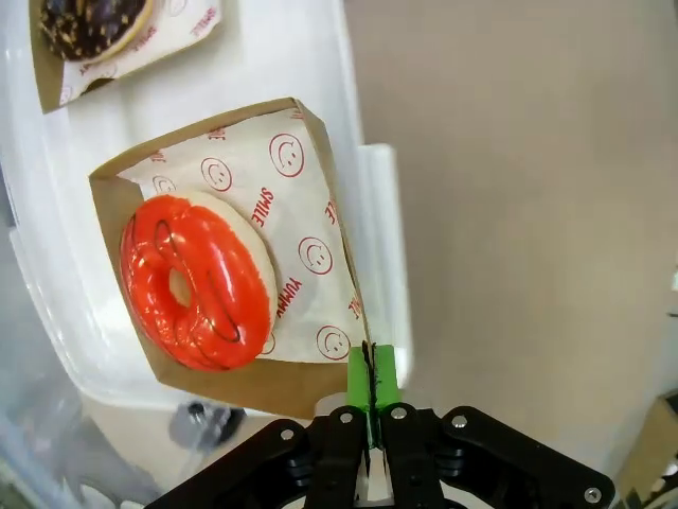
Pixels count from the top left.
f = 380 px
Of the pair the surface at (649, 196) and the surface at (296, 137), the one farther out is the surface at (649, 196).
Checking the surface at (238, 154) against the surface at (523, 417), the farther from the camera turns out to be the surface at (523, 417).
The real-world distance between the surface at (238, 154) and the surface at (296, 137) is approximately 0.027 m.
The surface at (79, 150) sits 0.222 m from the camera.
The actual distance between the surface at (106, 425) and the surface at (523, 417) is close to 0.422 m.
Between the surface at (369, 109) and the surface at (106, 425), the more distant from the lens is the surface at (106, 425).
